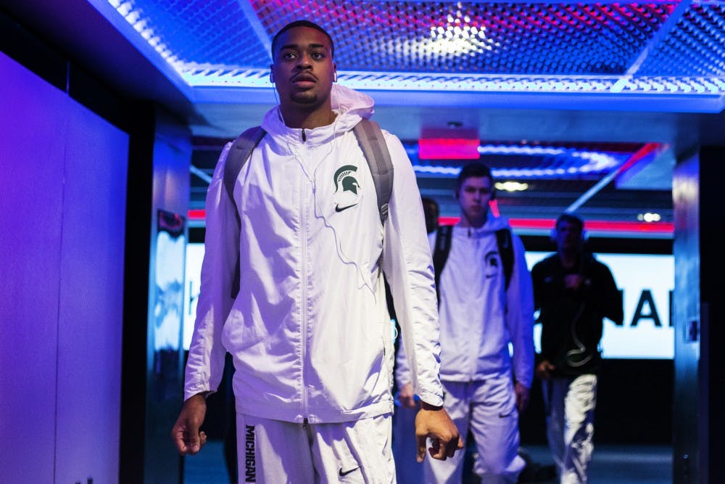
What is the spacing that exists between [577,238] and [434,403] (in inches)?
156

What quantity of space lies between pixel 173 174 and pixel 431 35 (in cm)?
203

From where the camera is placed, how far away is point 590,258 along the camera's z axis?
19.5ft

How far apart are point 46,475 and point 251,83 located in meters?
2.37

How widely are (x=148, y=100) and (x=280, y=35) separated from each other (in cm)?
293

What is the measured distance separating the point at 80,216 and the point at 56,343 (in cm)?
66

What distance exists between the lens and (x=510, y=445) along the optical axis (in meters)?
4.27

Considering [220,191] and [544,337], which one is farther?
[544,337]

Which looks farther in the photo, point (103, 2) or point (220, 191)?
point (103, 2)

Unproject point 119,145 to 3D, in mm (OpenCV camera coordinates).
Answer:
(-1362, -540, 4863)

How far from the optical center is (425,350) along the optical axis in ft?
6.84

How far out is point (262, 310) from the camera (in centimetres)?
209

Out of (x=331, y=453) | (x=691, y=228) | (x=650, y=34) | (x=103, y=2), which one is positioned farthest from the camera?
(x=691, y=228)

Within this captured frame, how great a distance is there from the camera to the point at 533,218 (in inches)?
422

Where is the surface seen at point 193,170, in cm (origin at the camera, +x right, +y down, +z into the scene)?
(-158, -67, 812)

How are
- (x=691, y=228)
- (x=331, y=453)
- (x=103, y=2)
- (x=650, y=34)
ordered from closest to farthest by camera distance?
(x=331, y=453)
(x=103, y=2)
(x=650, y=34)
(x=691, y=228)

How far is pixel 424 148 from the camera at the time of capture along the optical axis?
6145 mm

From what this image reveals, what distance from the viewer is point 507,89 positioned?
499 centimetres

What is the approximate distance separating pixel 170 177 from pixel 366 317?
3.57 m

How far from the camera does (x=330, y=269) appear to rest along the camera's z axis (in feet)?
6.78

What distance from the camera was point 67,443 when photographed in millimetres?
4086

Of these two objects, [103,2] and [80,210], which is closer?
[103,2]

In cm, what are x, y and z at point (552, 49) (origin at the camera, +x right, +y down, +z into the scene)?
(96, -98, 441)
